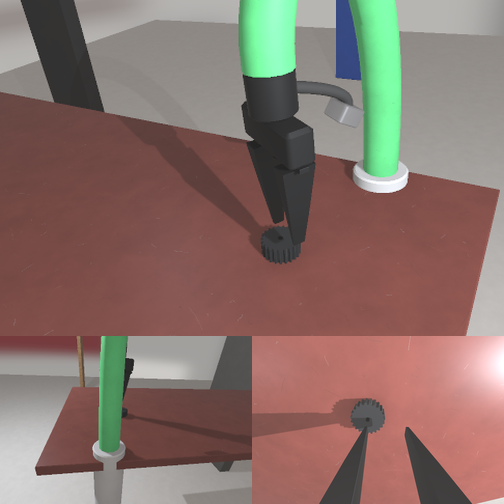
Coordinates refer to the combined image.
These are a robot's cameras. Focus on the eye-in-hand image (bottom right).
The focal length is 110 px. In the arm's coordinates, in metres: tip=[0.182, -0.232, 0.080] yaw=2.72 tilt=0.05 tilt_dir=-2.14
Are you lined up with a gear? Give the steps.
Gear: pixel (369, 412)
Going straight down, the gripper lands at: (384, 414)
Offset right in the image: about -0.025 m
Offset up in the image: about 0.013 m
Image right, in the arm's axes = (cos(yaw), sin(yaw)) = (cos(2.72), sin(2.72)) = (-0.912, 0.409)
Image up, in the arm's axes = (-sin(yaw), cos(yaw)) = (-0.409, -0.912)
Move = offset right * image right + offset up * image up = -0.025 * (-0.912, 0.409) + 0.013 * (-0.409, -0.912) = (0.017, -0.022) m
Target = tip + move = (0.182, -0.232) + (0.017, -0.022) = (0.199, -0.254) m
Length of the move = sqrt(0.017^2 + (-0.022)^2) = 0.028 m
Lined up (within 0.02 m)? 0.028 >= 0.02, so no
